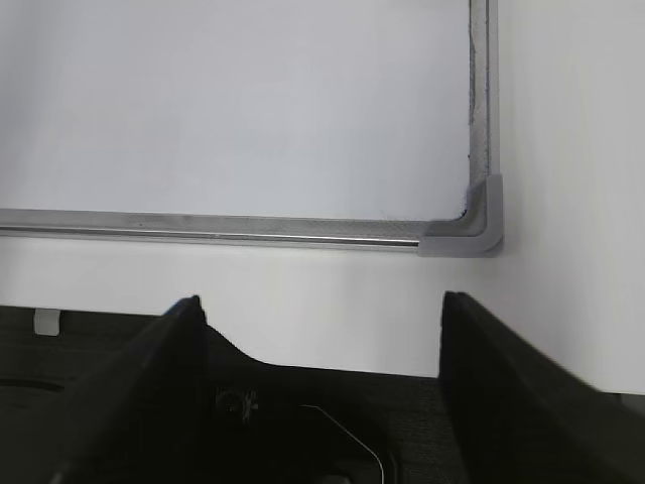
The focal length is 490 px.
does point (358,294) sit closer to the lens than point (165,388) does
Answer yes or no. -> No
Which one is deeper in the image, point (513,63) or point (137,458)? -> Point (513,63)
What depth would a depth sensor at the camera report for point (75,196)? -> 34.7 centimetres
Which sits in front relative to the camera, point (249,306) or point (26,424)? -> Point (26,424)
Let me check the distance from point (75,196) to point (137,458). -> 30.8 centimetres
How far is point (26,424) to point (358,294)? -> 23.6 centimetres
